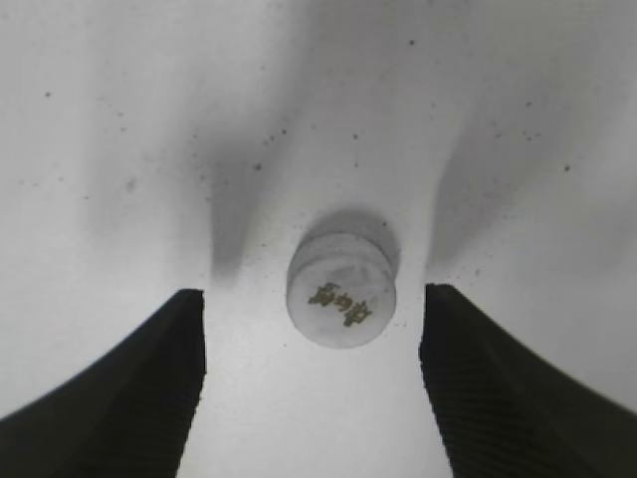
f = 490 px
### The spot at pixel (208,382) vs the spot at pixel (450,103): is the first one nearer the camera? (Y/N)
N

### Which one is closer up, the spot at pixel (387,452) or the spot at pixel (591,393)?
spot at pixel (591,393)

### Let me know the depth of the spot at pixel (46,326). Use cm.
14.6

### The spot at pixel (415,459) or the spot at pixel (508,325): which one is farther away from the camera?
spot at pixel (415,459)

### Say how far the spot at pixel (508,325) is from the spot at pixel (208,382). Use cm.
9.3

